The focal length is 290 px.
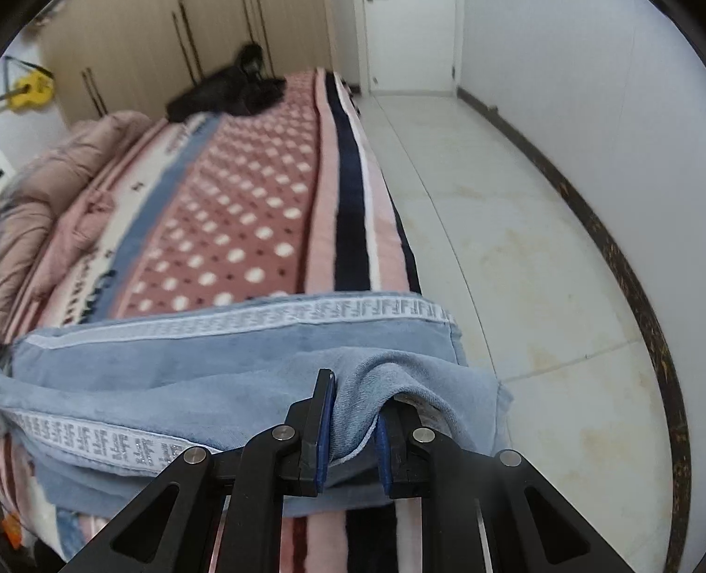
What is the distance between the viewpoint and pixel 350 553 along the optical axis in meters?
0.129

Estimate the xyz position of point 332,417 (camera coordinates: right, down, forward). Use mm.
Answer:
(-7, 45, 92)

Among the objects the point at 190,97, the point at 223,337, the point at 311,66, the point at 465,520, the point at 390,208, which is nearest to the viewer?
the point at 465,520

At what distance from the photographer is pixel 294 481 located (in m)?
0.059

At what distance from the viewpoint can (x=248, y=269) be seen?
295mm

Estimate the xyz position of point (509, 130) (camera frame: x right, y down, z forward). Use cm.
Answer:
(104.9, -107.0, 151.4)

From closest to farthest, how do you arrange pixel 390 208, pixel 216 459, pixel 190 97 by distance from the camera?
pixel 216 459
pixel 390 208
pixel 190 97

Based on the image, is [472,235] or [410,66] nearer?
[472,235]

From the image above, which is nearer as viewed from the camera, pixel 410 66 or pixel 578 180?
pixel 578 180

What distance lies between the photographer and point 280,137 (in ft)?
1.651

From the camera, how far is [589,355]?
2.293 feet

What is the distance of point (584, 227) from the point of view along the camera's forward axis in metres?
1.040

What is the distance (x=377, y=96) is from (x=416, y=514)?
2.642 m

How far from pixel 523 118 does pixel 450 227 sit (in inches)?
44.64

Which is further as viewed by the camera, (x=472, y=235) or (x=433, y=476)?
(x=472, y=235)

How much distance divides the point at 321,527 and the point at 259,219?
0.335 meters

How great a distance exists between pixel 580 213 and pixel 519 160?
51.2 cm

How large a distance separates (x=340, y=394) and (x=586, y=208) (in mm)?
1520

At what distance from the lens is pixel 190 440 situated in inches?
5.76

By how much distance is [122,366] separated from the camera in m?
0.231

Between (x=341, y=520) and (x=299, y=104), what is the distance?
79.8cm

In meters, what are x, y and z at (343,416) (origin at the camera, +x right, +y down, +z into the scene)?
(-0.003, 0.045, 0.093)

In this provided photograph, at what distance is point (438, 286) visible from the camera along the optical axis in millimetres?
895
